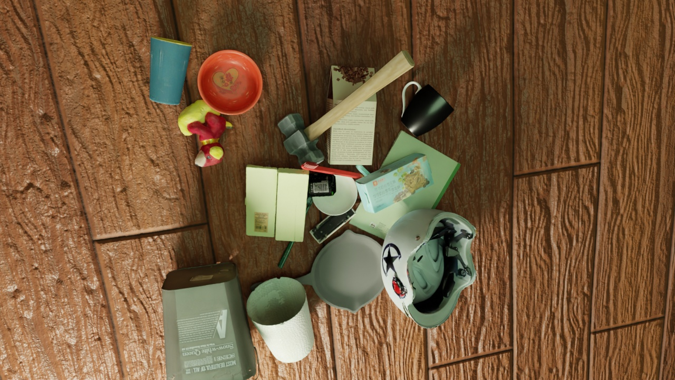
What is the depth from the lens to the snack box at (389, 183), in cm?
109.9
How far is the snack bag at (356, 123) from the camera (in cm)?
105.9
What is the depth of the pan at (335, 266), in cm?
116.3
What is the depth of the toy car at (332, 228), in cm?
112.8
